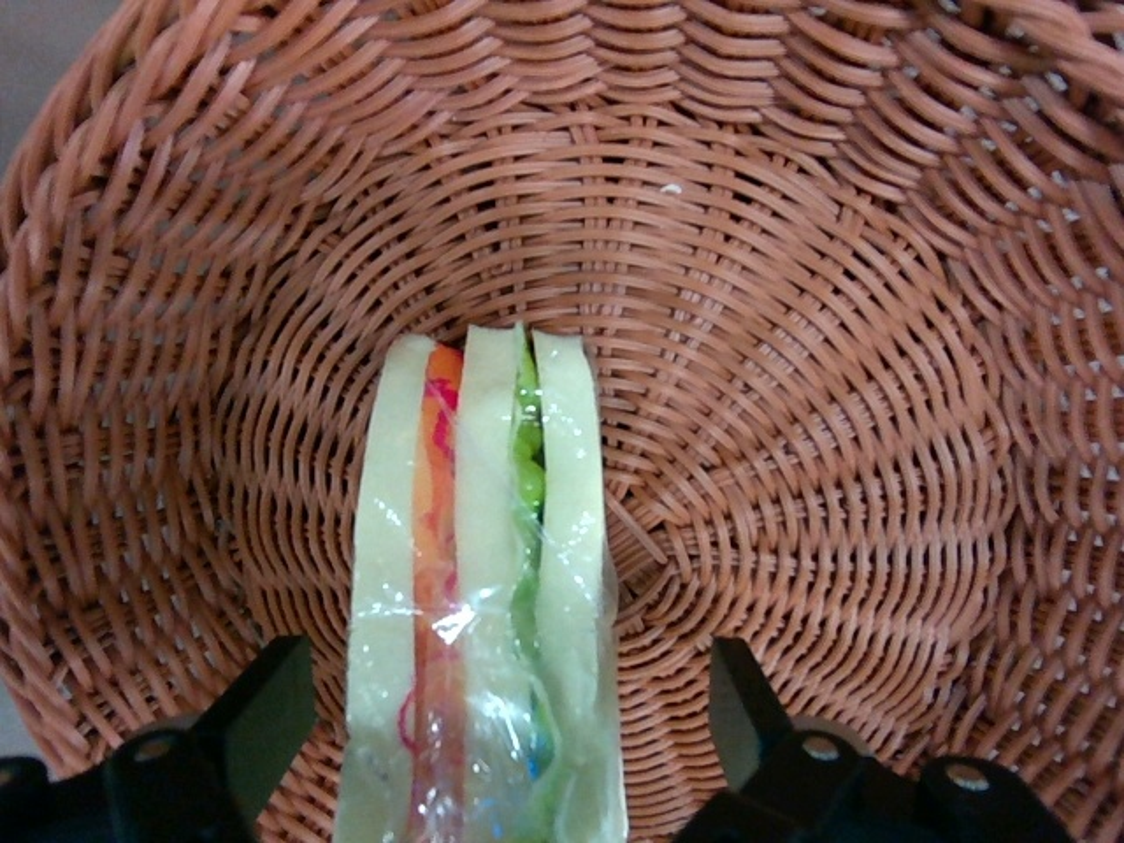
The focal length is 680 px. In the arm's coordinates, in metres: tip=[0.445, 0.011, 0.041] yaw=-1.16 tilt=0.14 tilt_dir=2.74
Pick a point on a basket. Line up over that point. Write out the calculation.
Basket: at (842, 350)
Going straight down, the gripper lands at: (516, 648)
Gap right in the picture ≈ 0.077 m
Gap up in the picture ≈ 0.068 m
Picture right, in the arm's axes = (cos(yaw), sin(yaw)) = (cos(-1.16), sin(-1.16)) = (0.399, -0.917)
Picture up, in the arm's axes = (-sin(yaw), cos(yaw)) = (0.917, 0.399)
Move = gap right × picture right + gap up × picture up = 0.077 × (0.399, -0.917) + 0.068 × (0.917, 0.399) = (0.093, -0.043) m
New position = tip + move = (0.445, 0.011) + (0.093, -0.043) = (0.538, -0.032) m
Length of the move = √(0.093² + (-0.043)²) = 0.102 m
Lined up before the move (within 0.02 m)? 0.102 ≥ 0.02, so no
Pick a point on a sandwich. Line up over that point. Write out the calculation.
Sandwich: at (485, 598)
Going straight down, the gripper lands at: (516, 648)
Gap right in the picture ≈ 0.001 m
Gap up in the picture ≈ 0.029 m
Picture right, in the arm's axes = (cos(yaw), sin(yaw)) = (cos(-1.16), sin(-1.16)) = (0.399, -0.917)
Picture up, in the arm's axes = (-sin(yaw), cos(yaw)) = (0.917, 0.399)
Move = gap right × picture right + gap up × picture up = 0.001 × (0.399, -0.917) + 0.029 × (0.917, 0.399) = (0.027, 0.011) m
New position = tip + move = (0.445, 0.011) + (0.027, 0.011) = (0.472, 0.022) m
Length of the move = √(0.027² + 0.011²) = 0.029 m
Lined up before the move (within 0.02 m)? 0.029 ≥ 0.02, so no
